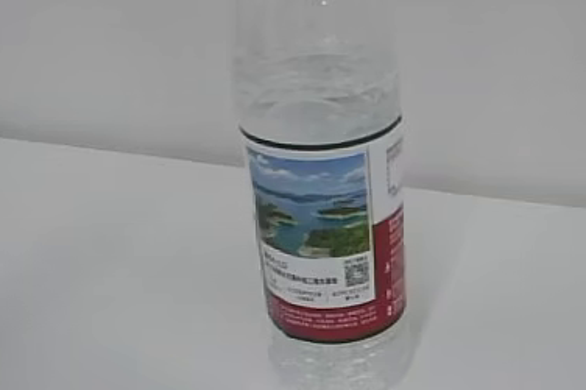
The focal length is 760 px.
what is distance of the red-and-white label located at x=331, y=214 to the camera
It's roughly 0.288 meters from the lens.
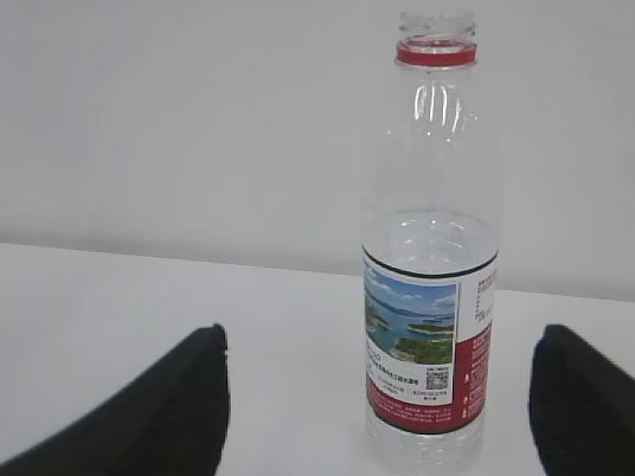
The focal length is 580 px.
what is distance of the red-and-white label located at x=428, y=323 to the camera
It's roughly 0.252 meters from the lens.
